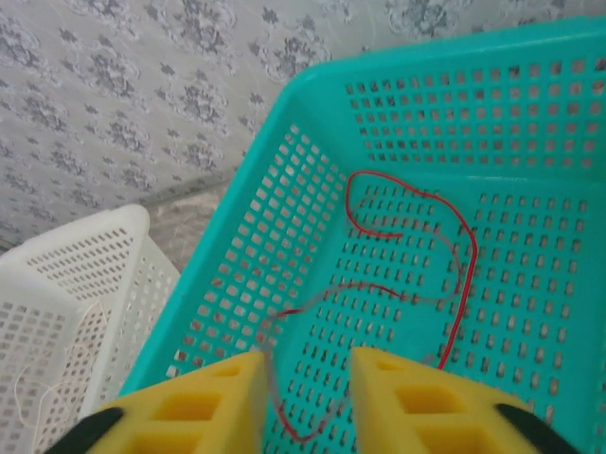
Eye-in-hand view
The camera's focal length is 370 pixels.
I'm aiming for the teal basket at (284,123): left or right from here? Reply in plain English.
With the gripper as reference, the teal basket at (284,123) sits to the left.
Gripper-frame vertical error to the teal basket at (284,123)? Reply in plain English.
The TCP, moving up or down in the tool frame to center on the teal basket at (284,123), needs to go 2.1 centimeters up.
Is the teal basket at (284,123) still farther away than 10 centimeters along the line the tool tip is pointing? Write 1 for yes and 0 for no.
1
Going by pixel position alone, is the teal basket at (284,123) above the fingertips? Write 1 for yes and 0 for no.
1.
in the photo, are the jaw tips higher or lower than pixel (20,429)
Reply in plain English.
In the photo, the jaw tips appear higher than pixel (20,429).
